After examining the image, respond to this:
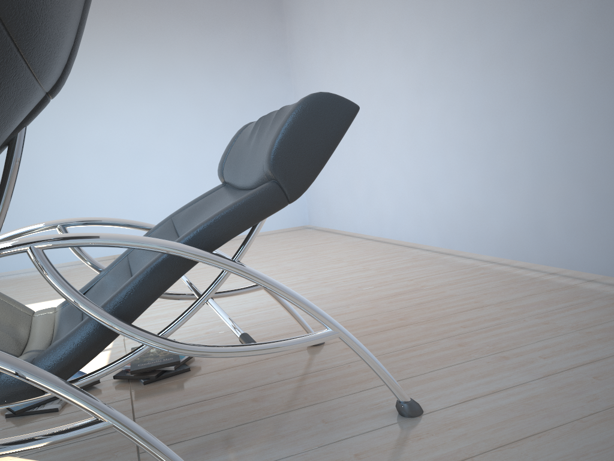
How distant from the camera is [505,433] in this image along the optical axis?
1409 millimetres

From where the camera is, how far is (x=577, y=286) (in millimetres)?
2712

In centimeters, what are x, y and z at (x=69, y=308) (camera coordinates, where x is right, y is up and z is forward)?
(-79, -26, 176)

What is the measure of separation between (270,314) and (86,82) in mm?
4044

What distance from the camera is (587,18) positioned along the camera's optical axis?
2.57 meters

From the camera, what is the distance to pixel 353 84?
4.94m

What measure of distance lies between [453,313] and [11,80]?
224cm

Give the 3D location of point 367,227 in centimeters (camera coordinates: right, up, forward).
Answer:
(58, 3, 511)

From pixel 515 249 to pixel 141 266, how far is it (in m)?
2.39

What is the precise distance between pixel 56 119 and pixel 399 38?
3641 millimetres

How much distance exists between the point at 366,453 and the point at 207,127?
204 inches

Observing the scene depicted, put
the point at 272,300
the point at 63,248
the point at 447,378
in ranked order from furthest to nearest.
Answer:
the point at 63,248, the point at 272,300, the point at 447,378

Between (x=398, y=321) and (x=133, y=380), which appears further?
(x=398, y=321)

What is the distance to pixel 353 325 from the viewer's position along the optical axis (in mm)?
2482

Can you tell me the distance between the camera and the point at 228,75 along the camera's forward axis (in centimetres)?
614

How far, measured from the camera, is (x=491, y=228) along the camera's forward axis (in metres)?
3.44

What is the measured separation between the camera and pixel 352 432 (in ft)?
4.94

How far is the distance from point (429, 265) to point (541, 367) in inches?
72.8

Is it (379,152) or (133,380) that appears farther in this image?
(379,152)

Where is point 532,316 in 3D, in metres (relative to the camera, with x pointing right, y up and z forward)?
(0.99, -0.37, 2.33)

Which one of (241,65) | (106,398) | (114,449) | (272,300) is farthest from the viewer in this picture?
(241,65)

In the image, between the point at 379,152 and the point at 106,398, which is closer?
the point at 106,398

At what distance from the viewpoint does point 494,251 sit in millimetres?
3443
